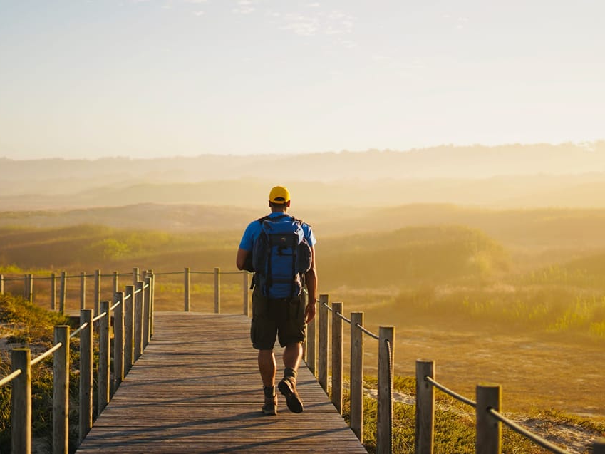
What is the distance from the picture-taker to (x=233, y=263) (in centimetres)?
4816

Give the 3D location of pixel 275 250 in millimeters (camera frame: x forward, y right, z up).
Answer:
(7262, -259, -225)

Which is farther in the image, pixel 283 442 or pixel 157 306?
pixel 157 306

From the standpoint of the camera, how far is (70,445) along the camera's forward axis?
901 cm

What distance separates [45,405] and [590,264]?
32.4m

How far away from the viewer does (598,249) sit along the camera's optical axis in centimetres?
4565

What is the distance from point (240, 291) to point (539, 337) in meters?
16.5

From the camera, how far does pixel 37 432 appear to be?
8.90 meters

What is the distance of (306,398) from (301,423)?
4.15 feet

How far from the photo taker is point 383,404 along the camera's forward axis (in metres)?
6.91

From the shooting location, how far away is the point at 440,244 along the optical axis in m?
43.3

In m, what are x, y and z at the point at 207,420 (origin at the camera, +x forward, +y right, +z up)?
(7.56, -0.95, -1.93)

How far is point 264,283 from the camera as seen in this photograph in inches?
289

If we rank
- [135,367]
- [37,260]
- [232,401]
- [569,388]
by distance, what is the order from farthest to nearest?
[37,260]
[569,388]
[135,367]
[232,401]

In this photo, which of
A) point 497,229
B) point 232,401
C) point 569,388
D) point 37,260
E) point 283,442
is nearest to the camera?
point 283,442

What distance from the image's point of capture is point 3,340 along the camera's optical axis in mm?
13264

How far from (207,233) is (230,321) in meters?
57.7

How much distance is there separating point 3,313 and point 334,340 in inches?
345

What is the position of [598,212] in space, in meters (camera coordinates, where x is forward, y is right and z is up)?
(66.28, 25.71, 1.23)

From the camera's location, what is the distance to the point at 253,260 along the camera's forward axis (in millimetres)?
7287

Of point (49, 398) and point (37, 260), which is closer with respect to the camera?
point (49, 398)

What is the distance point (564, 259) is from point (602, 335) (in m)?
22.1

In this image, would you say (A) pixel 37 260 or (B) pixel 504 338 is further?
(A) pixel 37 260
